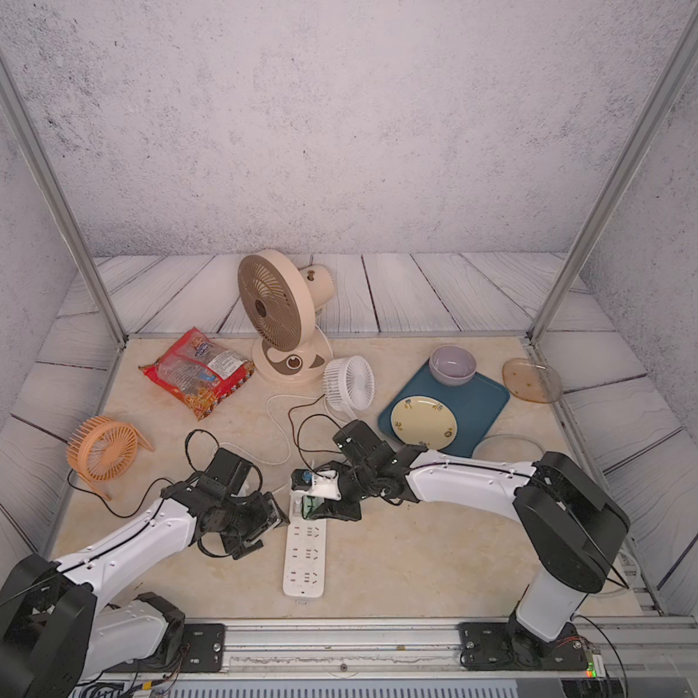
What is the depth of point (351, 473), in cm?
76.9
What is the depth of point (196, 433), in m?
0.718
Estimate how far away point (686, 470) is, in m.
0.788
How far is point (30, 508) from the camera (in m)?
0.874
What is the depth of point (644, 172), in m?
0.877
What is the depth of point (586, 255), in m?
1.047
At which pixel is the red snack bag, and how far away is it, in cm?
(200, 370), 107.7 cm
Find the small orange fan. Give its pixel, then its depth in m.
(98, 448), 0.882 m
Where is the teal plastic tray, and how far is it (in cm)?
(478, 403), 107.6 cm
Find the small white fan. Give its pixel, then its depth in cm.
(349, 383), 98.5 cm
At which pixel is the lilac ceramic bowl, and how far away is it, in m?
(449, 365), 1.118 m
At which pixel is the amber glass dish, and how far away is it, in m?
(527, 379), 1.138 m
